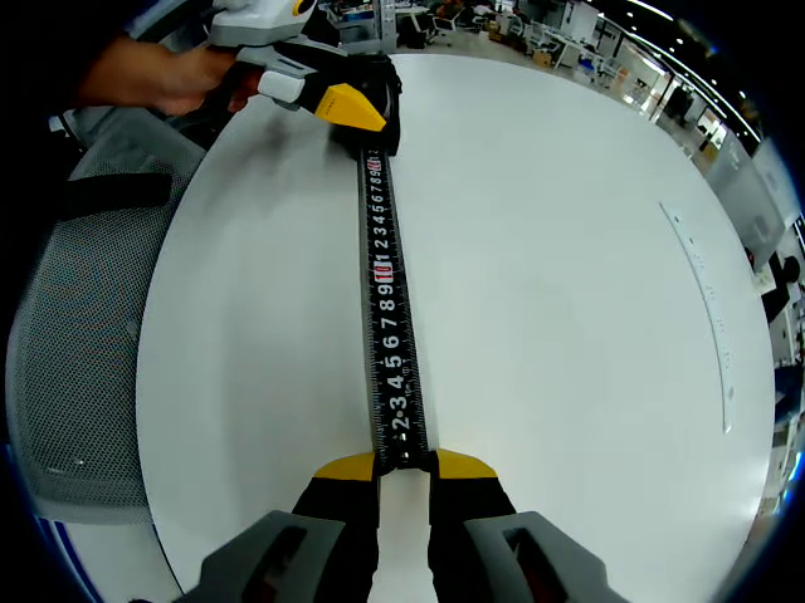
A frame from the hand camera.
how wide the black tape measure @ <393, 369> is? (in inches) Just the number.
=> 0.9
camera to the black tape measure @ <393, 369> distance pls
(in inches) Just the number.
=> 4.7
